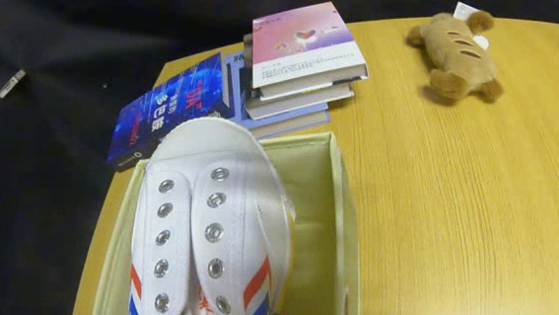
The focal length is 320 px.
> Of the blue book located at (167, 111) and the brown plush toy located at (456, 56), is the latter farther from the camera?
Nope
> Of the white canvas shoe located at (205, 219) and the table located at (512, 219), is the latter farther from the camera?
Yep
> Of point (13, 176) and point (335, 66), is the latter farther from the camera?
Nope
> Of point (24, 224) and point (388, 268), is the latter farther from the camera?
Nope
